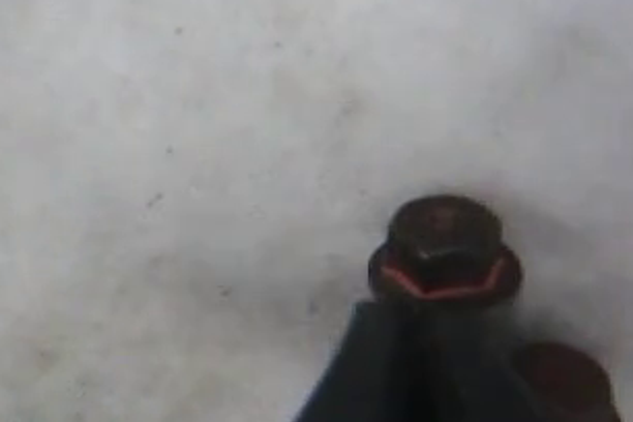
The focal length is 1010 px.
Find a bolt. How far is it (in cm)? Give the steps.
Pixel: (445, 251)
Opposite edges: (384, 242), (517, 259)
Size in the image = √((517 − 384)² + (259 − 242)²) = 134 px
Real size ≈ 1.9 cm
Depth = focal length × real size ÷ size in the image = 1010 × 1.9 ÷ 134 = 14.3 cm
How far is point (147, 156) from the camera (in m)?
0.143
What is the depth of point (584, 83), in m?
0.139
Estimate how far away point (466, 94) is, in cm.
14.0
